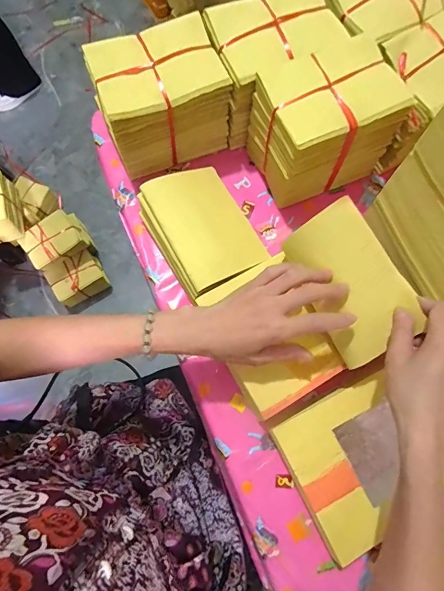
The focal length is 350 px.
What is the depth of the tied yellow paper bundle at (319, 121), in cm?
47.9
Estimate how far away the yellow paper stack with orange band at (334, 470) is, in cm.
42.5
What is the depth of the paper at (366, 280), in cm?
37.0
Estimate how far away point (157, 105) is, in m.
0.438
